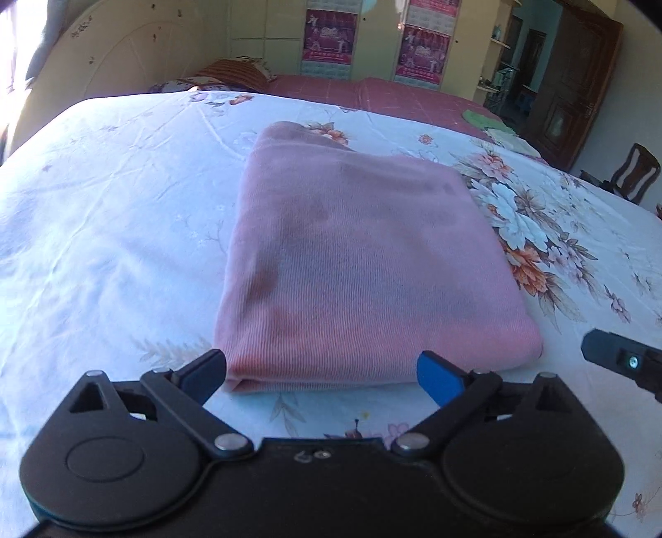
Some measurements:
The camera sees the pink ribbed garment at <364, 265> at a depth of twenty centimetres.
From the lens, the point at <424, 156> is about forty-one centimetres away.
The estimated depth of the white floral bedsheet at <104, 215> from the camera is twenty-six centimetres.
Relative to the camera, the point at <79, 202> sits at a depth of twenty-six centimetres.
